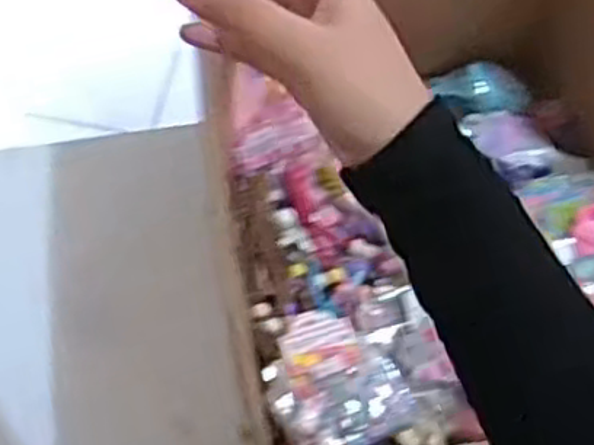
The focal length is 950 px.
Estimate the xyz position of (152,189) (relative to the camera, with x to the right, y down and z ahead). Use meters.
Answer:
(-0.125, -0.029, 0.828)

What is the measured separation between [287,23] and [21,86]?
58.11 inches

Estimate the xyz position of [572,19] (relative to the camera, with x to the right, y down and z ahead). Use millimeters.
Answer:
(226, -166, 760)

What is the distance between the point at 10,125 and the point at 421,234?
1429 mm

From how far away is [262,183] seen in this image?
2.339 feet

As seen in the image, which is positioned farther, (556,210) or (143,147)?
(143,147)

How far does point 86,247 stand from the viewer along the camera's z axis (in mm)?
822

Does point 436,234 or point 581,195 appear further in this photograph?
point 581,195

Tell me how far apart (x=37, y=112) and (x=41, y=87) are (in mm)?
63

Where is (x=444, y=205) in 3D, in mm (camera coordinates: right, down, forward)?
(62, -7, 397)

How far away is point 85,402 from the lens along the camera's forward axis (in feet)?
2.661

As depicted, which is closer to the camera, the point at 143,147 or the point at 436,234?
the point at 436,234

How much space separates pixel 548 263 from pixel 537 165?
373 millimetres

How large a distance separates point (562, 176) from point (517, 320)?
353 mm

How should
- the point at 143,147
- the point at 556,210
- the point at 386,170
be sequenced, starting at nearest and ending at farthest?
the point at 386,170
the point at 556,210
the point at 143,147

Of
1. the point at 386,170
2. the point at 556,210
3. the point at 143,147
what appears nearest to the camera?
the point at 386,170

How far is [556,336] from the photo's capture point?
1.309ft

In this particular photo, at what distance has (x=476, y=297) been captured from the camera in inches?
15.79

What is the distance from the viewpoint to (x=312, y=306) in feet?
2.276

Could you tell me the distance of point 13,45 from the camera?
1788mm

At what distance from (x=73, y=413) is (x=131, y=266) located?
0.130 meters

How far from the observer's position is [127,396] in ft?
2.672

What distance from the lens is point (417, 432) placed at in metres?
0.680
